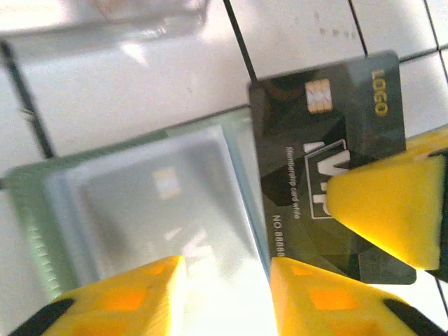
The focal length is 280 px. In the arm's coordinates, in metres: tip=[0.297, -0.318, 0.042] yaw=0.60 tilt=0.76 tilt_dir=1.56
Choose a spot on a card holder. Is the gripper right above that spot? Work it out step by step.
Card holder: at (35, 210)
Going straight down, the gripper lands at: (202, 260)
Gap right in the picture: about -0.059 m
Gap up in the picture: about 0.020 m
Picture right, in the arm's axes = (cos(yaw), sin(yaw)) = (cos(0.60), sin(0.60)) = (0.825, 0.565)
Picture up, in the arm's axes = (-sin(yaw), cos(yaw)) = (-0.565, 0.825)
Move = gap right * picture right + gap up * picture up = -0.059 * (0.825, 0.565) + 0.020 * (-0.565, 0.825) = (-0.060, -0.017) m
Goal = tip + move = (0.297, -0.318) + (-0.060, -0.017) = (0.237, -0.335) m
Length of the move = sqrt((-0.060)^2 + (-0.017)^2) = 0.062 m
Lined up (within 0.02 m)? 0.062 >= 0.02, so no
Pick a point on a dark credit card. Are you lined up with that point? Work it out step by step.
Dark credit card: at (322, 133)
Going straight down, the gripper lands at: (202, 260)
Gap right in the picture: about 0.035 m
Gap up in the picture: about 0.049 m
Picture right, in the arm's axes = (cos(yaw), sin(yaw)) = (cos(0.60), sin(0.60)) = (0.825, 0.565)
Picture up, in the arm's axes = (-sin(yaw), cos(yaw)) = (-0.565, 0.825)
Move = gap right * picture right + gap up * picture up = 0.035 * (0.825, 0.565) + 0.049 * (-0.565, 0.825) = (0.001, 0.060) m
Goal = tip + move = (0.297, -0.318) + (0.001, 0.060) = (0.298, -0.258) m
Length of the move = sqrt(0.001^2 + 0.060^2) = 0.060 m
Lined up (within 0.02 m)? 0.060 >= 0.02, so no
